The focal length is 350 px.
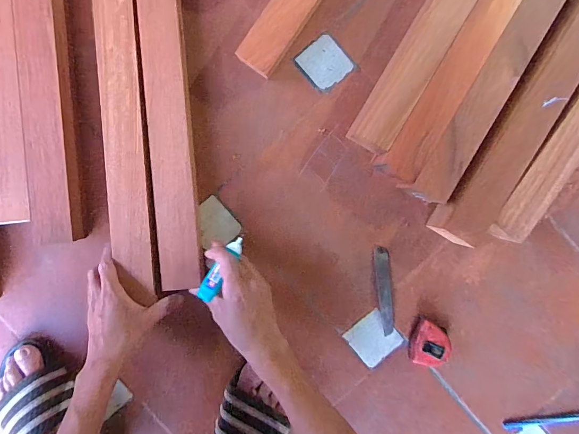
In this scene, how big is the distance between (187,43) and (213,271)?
0.346m

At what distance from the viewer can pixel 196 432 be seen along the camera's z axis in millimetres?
565

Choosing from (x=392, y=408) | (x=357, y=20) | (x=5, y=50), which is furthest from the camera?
(x=392, y=408)

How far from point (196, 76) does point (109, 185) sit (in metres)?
0.210

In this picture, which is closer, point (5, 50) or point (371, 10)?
point (5, 50)

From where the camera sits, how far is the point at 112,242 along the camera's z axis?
470mm

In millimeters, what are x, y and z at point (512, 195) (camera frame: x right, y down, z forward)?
(313, -34, 540)

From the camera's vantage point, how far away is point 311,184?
21.95 inches

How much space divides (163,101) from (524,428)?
30.09 inches

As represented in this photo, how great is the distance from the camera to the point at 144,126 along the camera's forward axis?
46.1cm

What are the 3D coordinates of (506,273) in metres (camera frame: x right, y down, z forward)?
(0.340, 0.086, 0.614)

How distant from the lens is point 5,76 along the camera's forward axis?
42.6 cm

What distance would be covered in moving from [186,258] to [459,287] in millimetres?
433

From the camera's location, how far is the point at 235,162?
0.535 metres

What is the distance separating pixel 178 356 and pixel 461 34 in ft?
2.108

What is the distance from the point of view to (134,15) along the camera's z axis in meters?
0.445

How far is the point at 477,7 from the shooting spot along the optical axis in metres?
0.507

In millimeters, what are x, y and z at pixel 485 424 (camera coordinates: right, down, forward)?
(305, 325, 628)

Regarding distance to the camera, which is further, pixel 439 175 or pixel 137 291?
pixel 439 175

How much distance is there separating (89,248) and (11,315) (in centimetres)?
16.1

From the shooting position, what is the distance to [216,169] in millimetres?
531

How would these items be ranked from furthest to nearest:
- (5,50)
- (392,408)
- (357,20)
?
(392,408), (357,20), (5,50)
